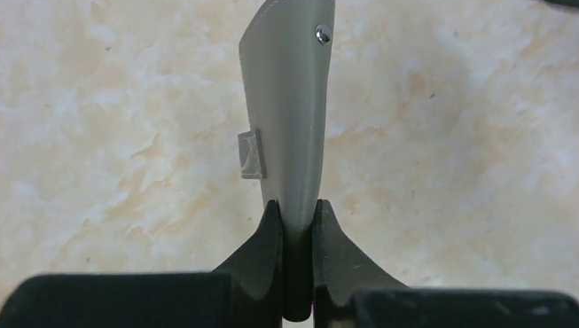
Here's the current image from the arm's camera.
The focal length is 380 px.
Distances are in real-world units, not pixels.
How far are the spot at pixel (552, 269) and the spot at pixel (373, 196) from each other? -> About 14.4 cm.
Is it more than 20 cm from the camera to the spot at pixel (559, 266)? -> Yes.
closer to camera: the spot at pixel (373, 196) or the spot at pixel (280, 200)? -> The spot at pixel (280, 200).
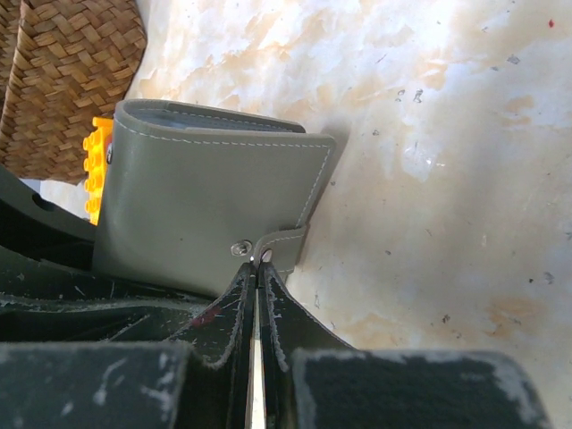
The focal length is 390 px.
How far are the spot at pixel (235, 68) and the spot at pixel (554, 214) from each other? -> About 15.9 cm.
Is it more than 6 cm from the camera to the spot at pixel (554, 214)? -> Yes.
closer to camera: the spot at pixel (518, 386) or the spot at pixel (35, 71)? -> The spot at pixel (518, 386).
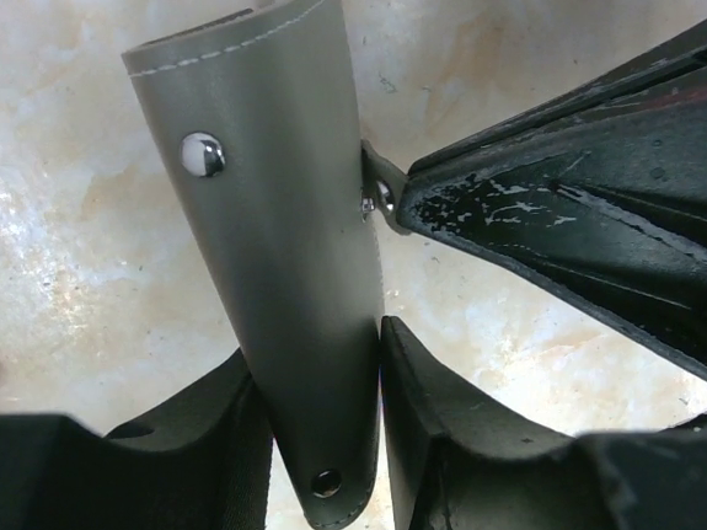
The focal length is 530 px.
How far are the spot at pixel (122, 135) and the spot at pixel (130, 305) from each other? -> About 5.2 cm.
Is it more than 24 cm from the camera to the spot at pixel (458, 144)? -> No.
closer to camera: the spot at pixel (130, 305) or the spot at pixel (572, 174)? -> The spot at pixel (572, 174).
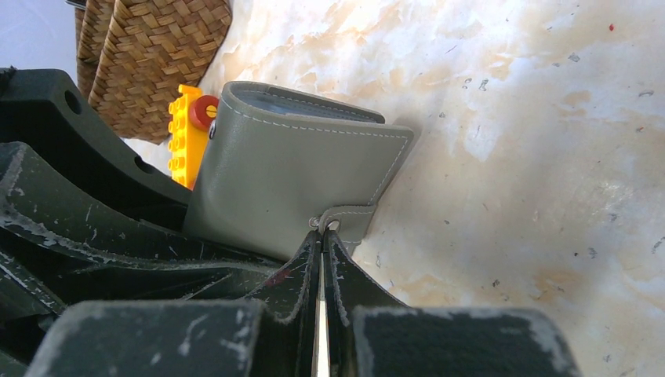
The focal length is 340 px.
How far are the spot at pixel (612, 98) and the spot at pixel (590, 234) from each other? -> About 4.1 cm.
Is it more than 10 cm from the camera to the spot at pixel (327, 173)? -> Yes.
